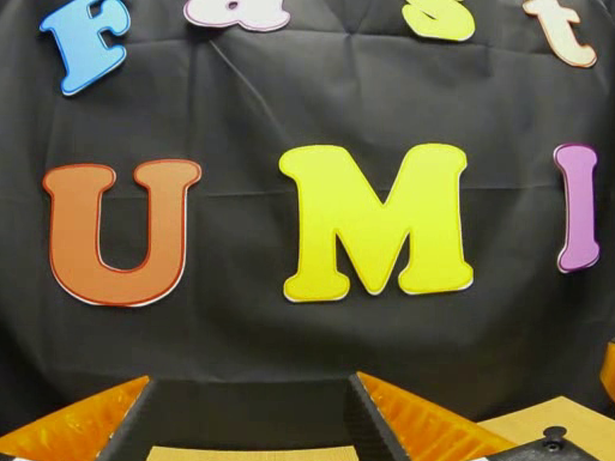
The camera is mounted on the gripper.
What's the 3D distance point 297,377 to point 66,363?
Approximately 43.4 centimeters
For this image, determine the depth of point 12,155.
Approximately 57.1 centimeters
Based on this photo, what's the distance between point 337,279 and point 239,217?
Approximately 20.5 centimeters
